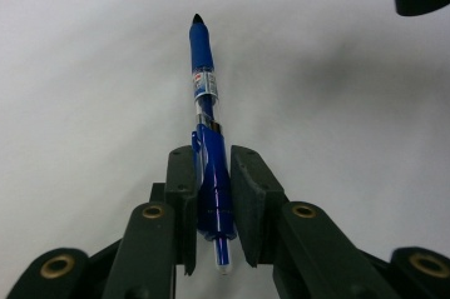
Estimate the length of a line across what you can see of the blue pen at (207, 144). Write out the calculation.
Physical size ≈ 1.3 cm
Edges: (192, 146), (223, 142)
Size in the image = √((223 − 192)² + (146 − 142)²) = 31 px
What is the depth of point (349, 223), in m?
0.120
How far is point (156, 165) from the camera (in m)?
0.141
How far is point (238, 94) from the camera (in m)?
0.170
